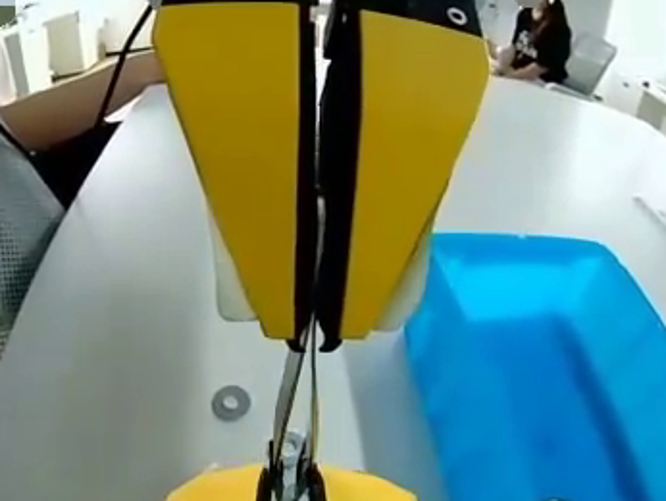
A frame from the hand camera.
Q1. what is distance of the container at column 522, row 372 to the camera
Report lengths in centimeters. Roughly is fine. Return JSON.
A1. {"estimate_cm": 18}

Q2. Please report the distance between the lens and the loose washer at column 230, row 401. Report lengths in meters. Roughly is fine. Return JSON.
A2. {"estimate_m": 0.15}

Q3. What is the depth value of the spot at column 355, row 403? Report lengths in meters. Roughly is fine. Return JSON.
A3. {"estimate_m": 0.16}

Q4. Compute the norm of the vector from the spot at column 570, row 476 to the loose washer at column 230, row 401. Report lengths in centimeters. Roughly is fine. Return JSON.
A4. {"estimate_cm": 15}

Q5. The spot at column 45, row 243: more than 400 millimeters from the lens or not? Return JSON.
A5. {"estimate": false}

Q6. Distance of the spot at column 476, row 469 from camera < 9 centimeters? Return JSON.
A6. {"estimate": false}

